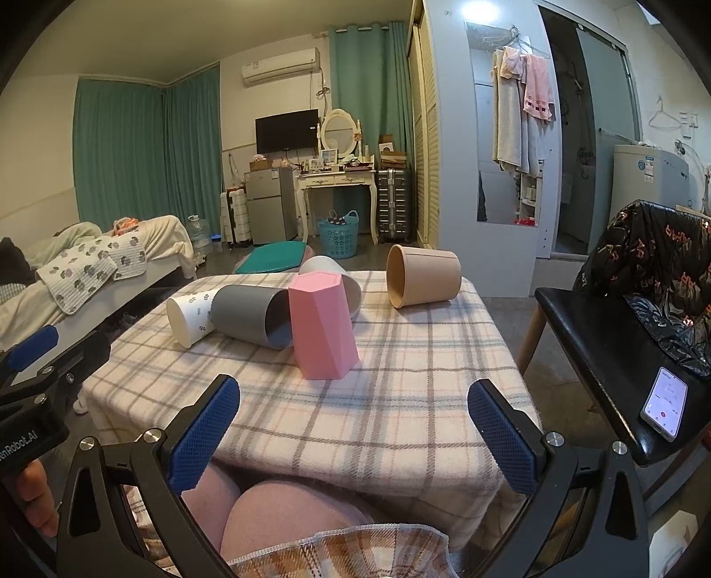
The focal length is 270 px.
Tell me the distance from the viewpoint to the pink cup at (322, 327). (in millimeters) 240
So how far away from us is the tan cup at (422, 276) in this picture? (in millimeters) 343
For the log: distance between the pink cup at (322, 327) and the tan cup at (422, 276)? (in millimeters) 164
What is the true 3D distance from the leaf-printed cup at (191, 316) to the grey cup at (251, 318)? (in millimeters) 93
What's the distance from my viewpoint to the leaf-printed cup at (191, 316)? (in millimeters) 298
Which has the lower depth value, the point at (210, 374) or the point at (571, 220)? point at (210, 374)
Compare the depth of the point at (274, 217) and the grey cup at (251, 318). Which is farther? point at (274, 217)
